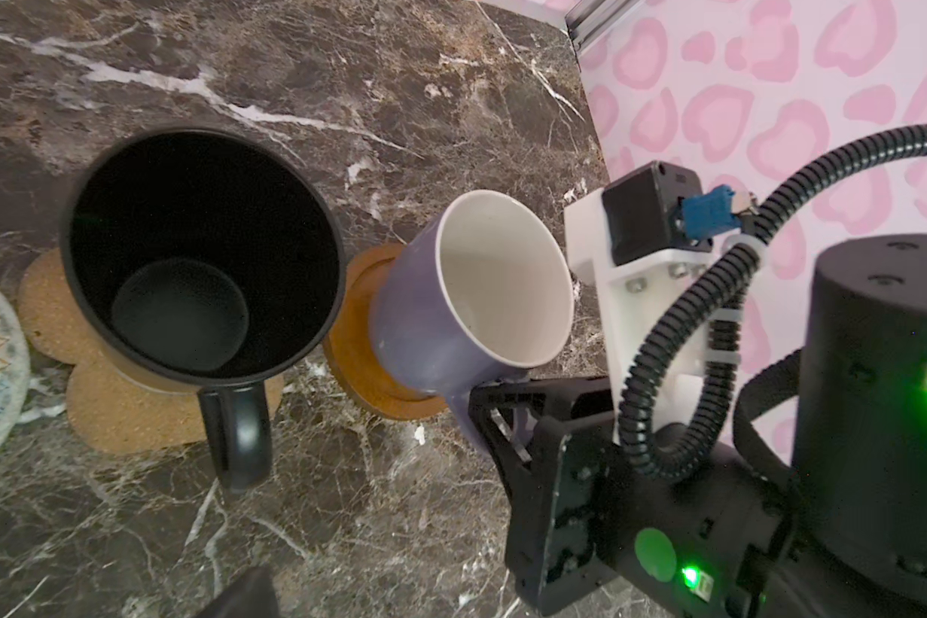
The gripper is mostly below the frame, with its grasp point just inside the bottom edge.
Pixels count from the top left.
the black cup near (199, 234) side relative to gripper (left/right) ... left
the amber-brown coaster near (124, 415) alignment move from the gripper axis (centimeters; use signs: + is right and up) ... [-17.7, -5.8]
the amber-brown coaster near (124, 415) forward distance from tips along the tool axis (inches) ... 5.0
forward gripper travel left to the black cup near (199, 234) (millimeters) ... 171
